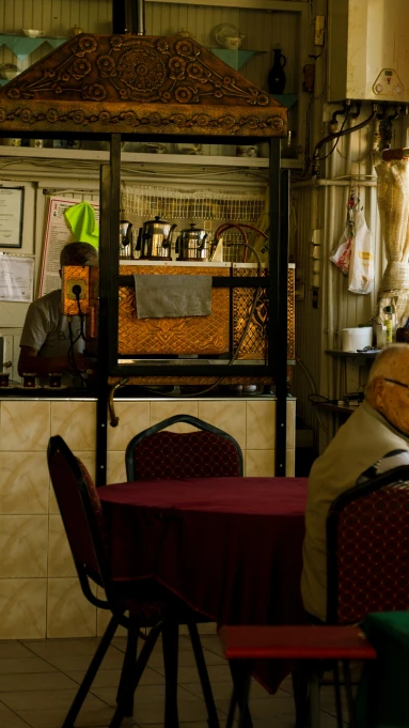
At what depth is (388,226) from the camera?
7692mm

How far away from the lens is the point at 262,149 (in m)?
8.51

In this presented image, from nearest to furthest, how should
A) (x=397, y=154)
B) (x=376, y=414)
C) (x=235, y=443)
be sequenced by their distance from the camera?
(x=376, y=414)
(x=235, y=443)
(x=397, y=154)

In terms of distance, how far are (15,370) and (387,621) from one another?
5.85 metres

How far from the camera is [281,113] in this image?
5.73 m

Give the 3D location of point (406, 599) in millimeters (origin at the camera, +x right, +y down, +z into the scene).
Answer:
(554, 645, 3356)

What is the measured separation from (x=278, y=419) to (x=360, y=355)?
200cm

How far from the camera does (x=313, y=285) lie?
8.17 meters

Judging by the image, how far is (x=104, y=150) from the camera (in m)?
8.14

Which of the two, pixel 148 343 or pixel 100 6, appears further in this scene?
pixel 100 6

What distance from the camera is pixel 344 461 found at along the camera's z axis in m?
3.48

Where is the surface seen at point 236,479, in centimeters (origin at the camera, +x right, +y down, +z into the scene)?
(13, 45, 479)

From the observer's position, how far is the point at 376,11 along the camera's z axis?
771 centimetres

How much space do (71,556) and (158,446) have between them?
977 millimetres

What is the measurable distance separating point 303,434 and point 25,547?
2975mm

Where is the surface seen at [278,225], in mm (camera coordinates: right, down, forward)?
(352, -663, 5820)

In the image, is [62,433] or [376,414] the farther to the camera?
[62,433]

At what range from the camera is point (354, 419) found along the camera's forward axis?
3.57 meters

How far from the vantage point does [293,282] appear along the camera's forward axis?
6.04 meters

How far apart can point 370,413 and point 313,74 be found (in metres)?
5.17

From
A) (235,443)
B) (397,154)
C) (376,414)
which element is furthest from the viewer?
(397,154)

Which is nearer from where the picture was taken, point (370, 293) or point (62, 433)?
point (62, 433)

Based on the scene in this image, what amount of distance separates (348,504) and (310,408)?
4939 mm
